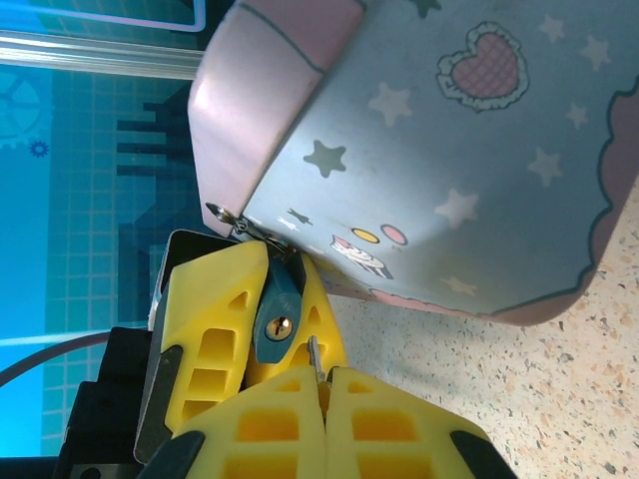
Operator: Of the table at (559, 329) and the keyhole at (280, 325), which sits deeper in the scene?
Robot: The table, it's more distant.
Operator: If I'm looking through this camera, how far away is pixel (358, 407) (cm)?
Robot: Maybe 7.1 cm.
Operator: how far away is pixel (546, 18) from the camera in this shot
(Unit: cm)
Robot: Depth: 6.3 cm.
Operator: Does the camera see pixel (77, 399) from a shorter distance than pixel (107, 217)? (Y/N)
Robot: Y
Operator: By how much does the camera's distance to pixel (463, 323) exceed its distance to pixel (363, 210) (cm)?
Robot: 14.0 cm more distance.
Operator: How far is pixel (388, 291) from where the picture was taken (cm)?
Robot: It's 10.7 cm away.
